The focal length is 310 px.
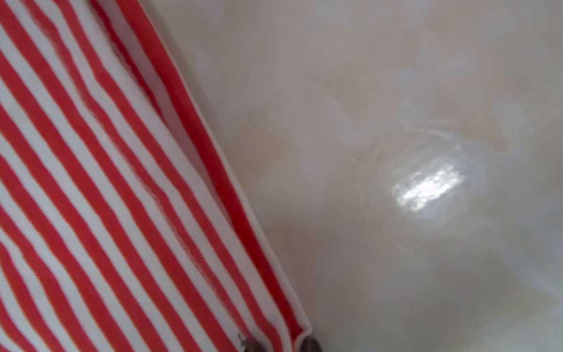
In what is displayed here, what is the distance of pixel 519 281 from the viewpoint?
0.09 metres

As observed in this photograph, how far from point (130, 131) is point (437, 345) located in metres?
0.10

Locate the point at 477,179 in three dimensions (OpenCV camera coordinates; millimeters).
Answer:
(50, 1, 80)

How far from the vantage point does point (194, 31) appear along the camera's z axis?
0.08m

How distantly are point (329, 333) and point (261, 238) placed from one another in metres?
0.04

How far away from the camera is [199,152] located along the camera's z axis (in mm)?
83

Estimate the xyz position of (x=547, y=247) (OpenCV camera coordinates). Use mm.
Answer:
(70, 17, 82)

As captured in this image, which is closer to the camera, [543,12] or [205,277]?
[543,12]

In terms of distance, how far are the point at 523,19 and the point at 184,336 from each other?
11.8cm

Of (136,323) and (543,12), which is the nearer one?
(543,12)

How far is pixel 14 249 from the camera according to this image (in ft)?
0.31

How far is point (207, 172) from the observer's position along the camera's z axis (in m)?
0.08

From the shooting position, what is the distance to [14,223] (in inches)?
3.64

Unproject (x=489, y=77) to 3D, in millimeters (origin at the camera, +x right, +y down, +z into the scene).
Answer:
(49, -22, 74)

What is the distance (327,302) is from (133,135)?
0.226ft

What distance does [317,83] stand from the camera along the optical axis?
3.07 inches

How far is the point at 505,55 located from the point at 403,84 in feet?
0.08

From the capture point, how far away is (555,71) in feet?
0.24

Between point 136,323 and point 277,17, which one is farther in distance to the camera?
point 136,323

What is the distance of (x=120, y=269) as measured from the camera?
0.09 meters
